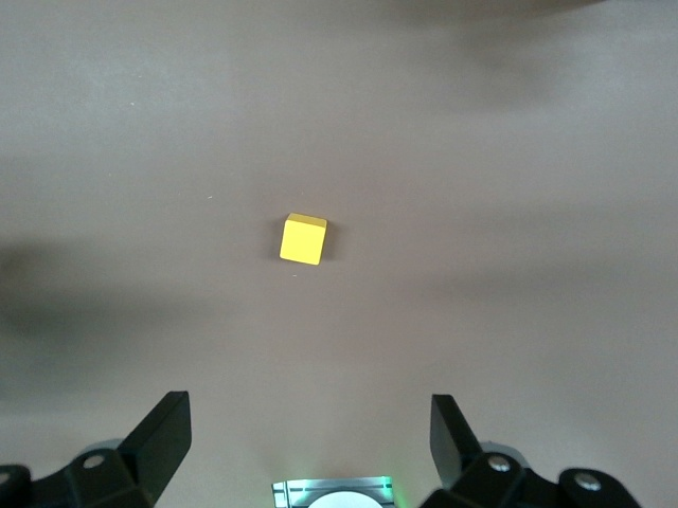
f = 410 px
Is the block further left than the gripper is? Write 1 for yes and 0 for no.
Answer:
1
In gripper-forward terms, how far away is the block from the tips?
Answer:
Something like 347 millimetres.
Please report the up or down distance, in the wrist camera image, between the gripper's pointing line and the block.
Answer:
Just 41 millimetres up.
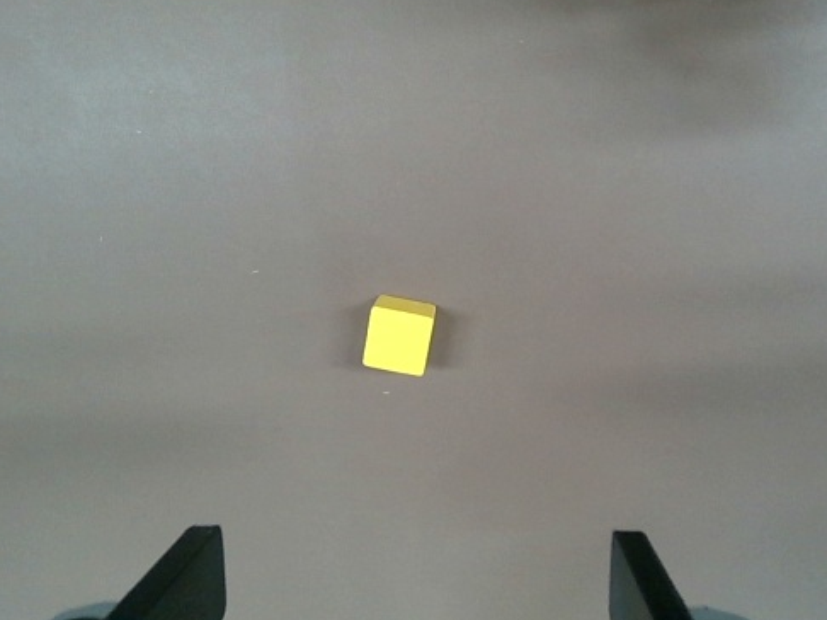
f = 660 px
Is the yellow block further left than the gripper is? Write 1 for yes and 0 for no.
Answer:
1
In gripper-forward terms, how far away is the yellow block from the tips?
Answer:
Something like 358 millimetres.
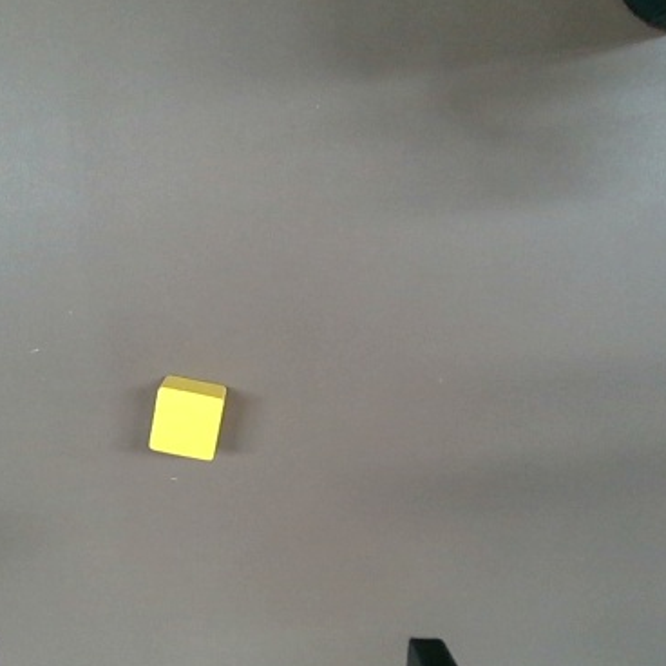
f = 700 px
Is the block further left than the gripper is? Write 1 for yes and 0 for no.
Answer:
1
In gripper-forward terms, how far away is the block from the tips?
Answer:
Something like 363 millimetres.
